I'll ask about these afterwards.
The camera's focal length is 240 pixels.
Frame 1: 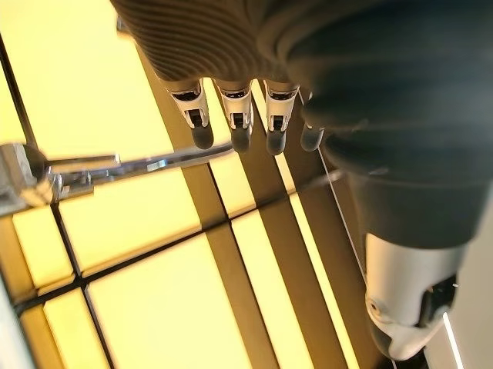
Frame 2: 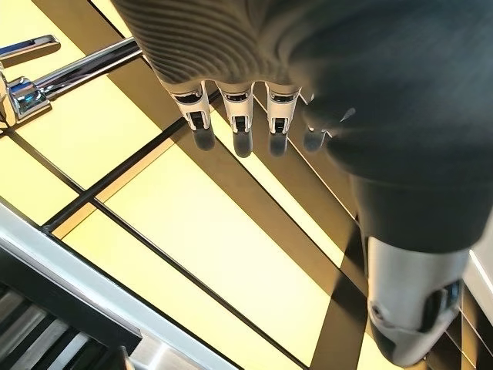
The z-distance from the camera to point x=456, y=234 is 6.1 centimeters.
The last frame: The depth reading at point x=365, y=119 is 5.6 centimeters.
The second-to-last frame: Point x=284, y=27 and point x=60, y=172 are 28.2 centimeters apart.
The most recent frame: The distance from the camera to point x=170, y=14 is 6.2 centimeters.
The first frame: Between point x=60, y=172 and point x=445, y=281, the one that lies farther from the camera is point x=60, y=172.
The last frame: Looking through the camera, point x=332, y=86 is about 5.5 centimeters away.
